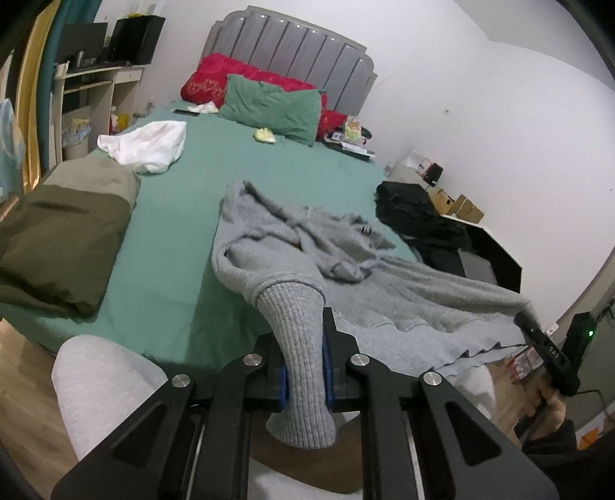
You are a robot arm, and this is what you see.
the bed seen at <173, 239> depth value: 43 cm.
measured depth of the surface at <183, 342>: 30 cm.
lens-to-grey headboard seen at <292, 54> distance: 143 cm.
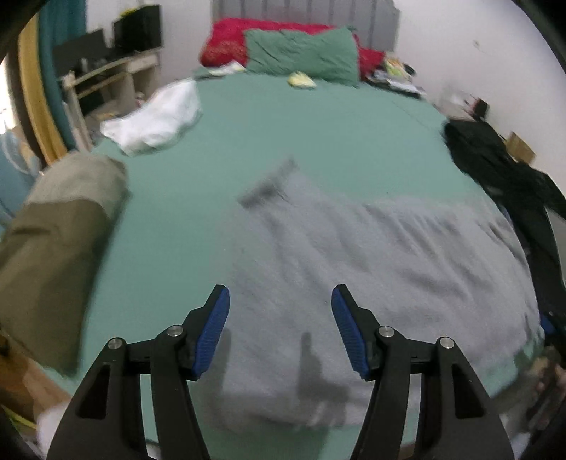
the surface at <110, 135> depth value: 47 cm.
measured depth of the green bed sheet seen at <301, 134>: 47 cm.
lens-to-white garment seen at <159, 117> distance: 39 cm.
